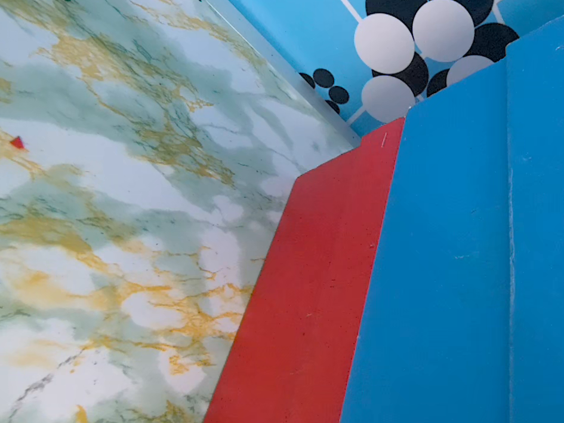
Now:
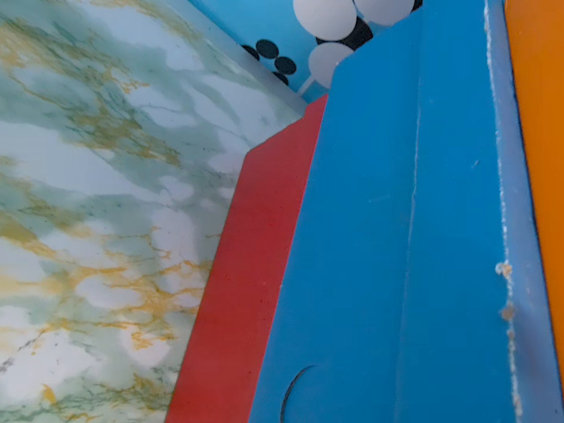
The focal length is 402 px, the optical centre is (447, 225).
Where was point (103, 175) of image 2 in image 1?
[161, 190]
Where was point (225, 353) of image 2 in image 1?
[263, 388]
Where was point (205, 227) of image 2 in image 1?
[251, 250]
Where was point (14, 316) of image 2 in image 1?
[59, 329]
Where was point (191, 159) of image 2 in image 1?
[245, 180]
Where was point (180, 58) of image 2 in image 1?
[243, 82]
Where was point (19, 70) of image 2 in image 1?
[97, 83]
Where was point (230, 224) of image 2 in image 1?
[276, 249]
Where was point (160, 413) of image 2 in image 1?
out of view
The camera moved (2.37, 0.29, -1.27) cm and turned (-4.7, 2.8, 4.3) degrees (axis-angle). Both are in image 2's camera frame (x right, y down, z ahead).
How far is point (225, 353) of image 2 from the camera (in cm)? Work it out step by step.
Same point in image 1: (263, 388)
Lens distortion: small, but non-square pixels can throw off triangulation
Estimated depth ~ 22.8 cm
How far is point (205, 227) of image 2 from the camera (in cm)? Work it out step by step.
Same point in image 1: (251, 250)
Lens distortion: small
With the camera's turn undone = (251, 250) rotated by (4.7, -2.8, -4.3) degrees = (228, 233)
Parallax in x = 228 - 205 = 23 px
Pixels from centre = 228 - 447 = -219 px
Depth = (focal length * move right - pixels from centre * move ahead) / parallax = (402 * 2.37 - (-219) * (-1.27)) / 23 = (952.74 - 278.13) / 23 = 674.61 / 23 = 29.3 cm
